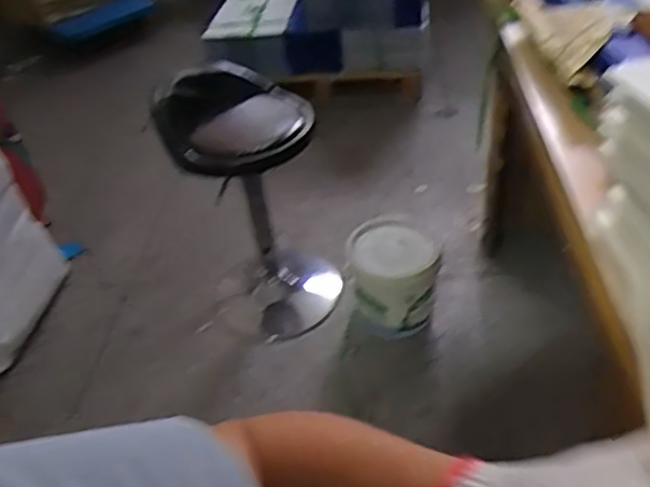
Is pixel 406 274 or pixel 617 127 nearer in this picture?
pixel 617 127

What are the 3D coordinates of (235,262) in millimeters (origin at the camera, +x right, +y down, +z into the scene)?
(-282, 59, 1963)

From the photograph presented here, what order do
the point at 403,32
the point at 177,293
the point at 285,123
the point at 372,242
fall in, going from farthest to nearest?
the point at 403,32 > the point at 177,293 > the point at 372,242 > the point at 285,123

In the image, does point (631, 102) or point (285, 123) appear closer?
point (631, 102)

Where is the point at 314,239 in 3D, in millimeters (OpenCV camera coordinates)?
(-36, -13, 2213)

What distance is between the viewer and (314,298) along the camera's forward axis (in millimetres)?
1852

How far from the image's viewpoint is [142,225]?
2053mm

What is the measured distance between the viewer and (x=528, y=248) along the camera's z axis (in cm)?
184.9

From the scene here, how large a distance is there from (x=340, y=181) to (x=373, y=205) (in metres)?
0.15

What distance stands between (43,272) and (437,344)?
1.13 metres

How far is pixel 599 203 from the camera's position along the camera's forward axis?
710 millimetres

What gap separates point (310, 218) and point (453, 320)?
0.67 m

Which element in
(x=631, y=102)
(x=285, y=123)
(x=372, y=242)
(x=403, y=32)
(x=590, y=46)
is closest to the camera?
(x=631, y=102)

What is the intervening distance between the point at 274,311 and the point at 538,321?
74.1 cm

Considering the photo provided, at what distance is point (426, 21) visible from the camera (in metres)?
2.55

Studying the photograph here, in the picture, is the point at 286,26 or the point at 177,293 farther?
the point at 286,26

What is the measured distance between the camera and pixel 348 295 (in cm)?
171.2

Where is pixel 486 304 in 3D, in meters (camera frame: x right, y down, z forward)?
(0.471, 0.177, 1.817)

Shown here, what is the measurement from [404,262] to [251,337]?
49.2 centimetres

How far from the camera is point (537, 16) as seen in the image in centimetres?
103.8

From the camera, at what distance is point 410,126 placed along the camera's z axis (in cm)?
270.1

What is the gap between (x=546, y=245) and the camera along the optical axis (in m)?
1.82

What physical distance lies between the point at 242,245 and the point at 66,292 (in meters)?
0.54
